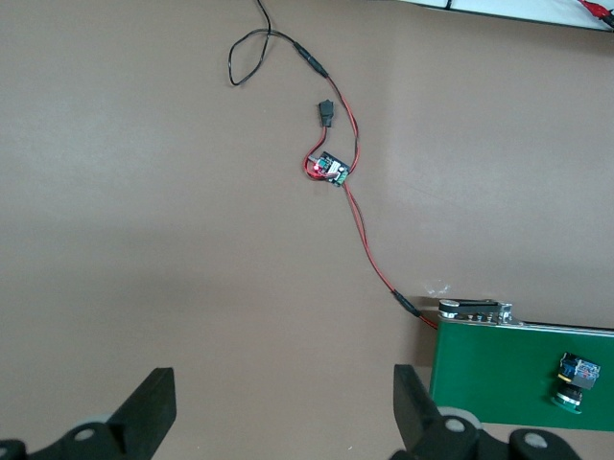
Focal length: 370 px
Say the move that gets the fingers lined up with the small circuit board near (329, 168). Answer in mm. Use signs: + is right and down.
(39, -126)
how far till the fingertips are even with the small circuit board near (329, 168)
Answer in mm.
412
